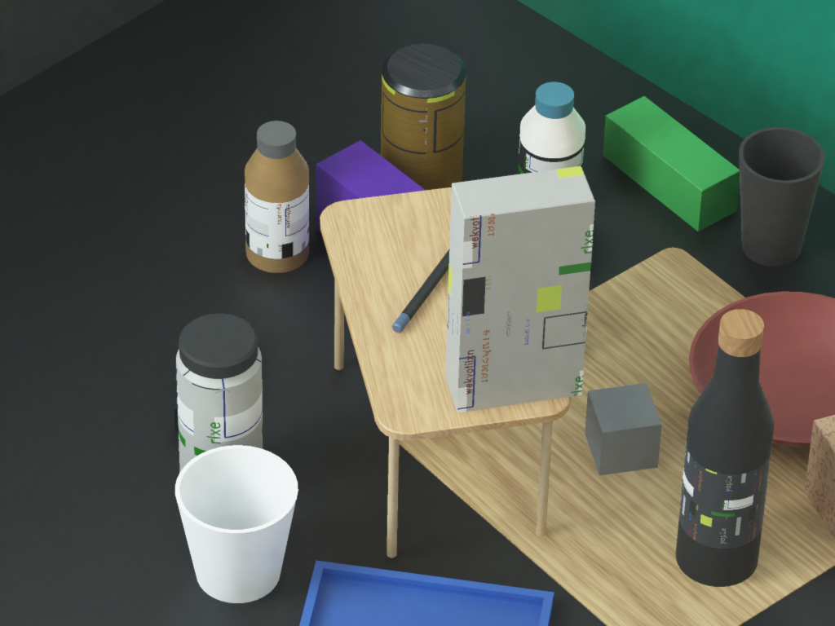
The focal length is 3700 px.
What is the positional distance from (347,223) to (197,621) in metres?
0.318

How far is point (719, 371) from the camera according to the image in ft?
8.360

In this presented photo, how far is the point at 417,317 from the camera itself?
2652 mm

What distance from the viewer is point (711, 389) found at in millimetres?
2565

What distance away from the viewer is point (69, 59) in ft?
10.143

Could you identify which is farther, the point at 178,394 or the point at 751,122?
the point at 751,122

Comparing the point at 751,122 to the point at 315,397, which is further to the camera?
the point at 751,122

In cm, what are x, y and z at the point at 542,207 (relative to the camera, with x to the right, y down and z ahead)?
(8.3, -7.0, 246.6)

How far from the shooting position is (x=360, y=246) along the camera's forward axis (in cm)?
270.6

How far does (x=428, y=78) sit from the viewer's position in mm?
2890

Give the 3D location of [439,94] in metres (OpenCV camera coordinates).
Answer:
(0.017, -0.170, 2.881)

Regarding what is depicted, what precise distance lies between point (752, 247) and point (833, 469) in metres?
0.297

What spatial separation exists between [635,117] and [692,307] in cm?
18.8

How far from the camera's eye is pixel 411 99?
2.883m

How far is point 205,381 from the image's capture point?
262.0 centimetres

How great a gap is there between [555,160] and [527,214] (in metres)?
0.450

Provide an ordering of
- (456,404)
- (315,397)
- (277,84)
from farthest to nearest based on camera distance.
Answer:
(277,84) > (315,397) > (456,404)
